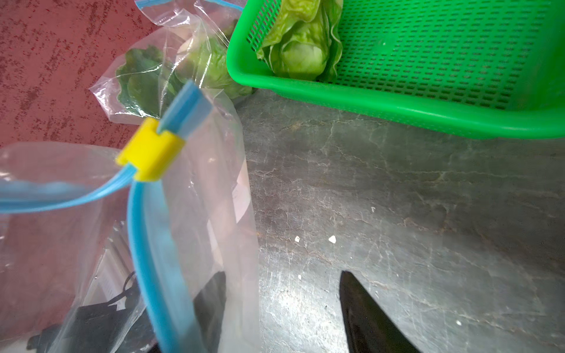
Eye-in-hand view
Looking through the wrist camera, do I go up or down to face the green basket at [452, 66] head-on?
=> up
What's the forward offset of the green basket at [452, 66] from the fingertips along the tool axis in meters? Round it. Leave out the unit.
=> 0.19
Could you work out how far sideways the hand needs to shift to line up with the green basket at [452, 66] in meters? Round it.
=> right by 0.19
